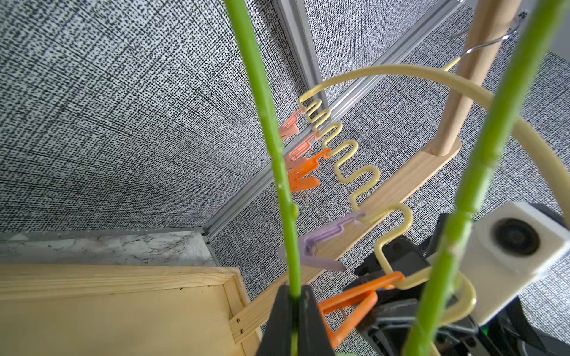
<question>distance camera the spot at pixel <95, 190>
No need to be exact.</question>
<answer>31 cm</answer>
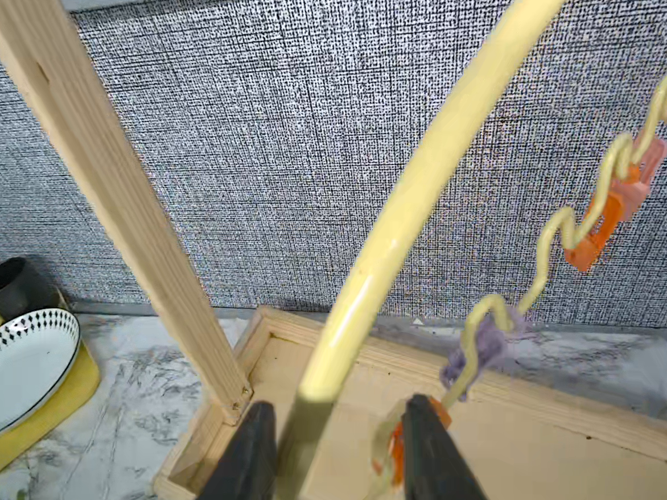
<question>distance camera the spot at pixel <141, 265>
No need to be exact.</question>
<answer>33 cm</answer>
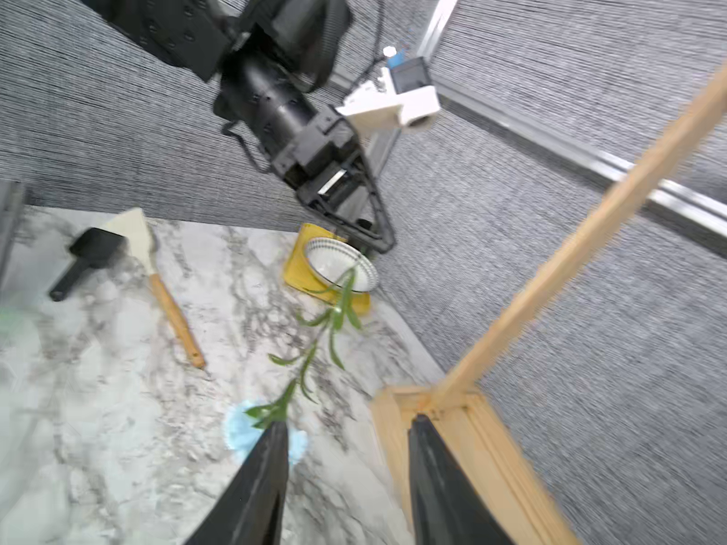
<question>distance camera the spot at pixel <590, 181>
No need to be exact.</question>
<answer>55 cm</answer>
